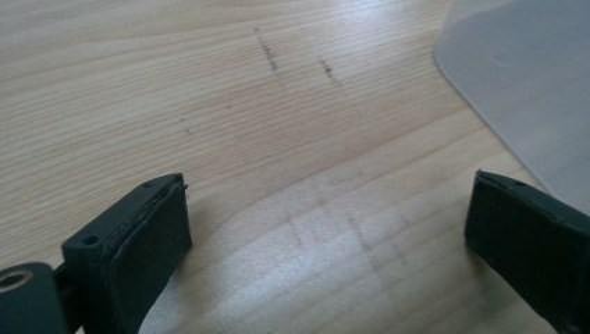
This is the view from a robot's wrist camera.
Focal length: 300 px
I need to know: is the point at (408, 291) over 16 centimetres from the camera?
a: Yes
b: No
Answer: b
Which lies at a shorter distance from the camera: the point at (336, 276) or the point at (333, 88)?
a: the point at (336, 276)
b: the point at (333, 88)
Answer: a
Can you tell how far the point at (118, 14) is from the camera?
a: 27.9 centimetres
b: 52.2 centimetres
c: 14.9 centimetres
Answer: c
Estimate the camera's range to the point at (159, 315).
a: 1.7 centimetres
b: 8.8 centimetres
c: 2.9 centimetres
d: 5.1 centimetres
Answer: b
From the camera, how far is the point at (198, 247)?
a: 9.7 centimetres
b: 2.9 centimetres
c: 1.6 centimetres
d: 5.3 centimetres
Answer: a
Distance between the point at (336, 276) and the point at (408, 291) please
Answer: 2.2 centimetres
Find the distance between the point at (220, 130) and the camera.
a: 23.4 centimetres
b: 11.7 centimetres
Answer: b
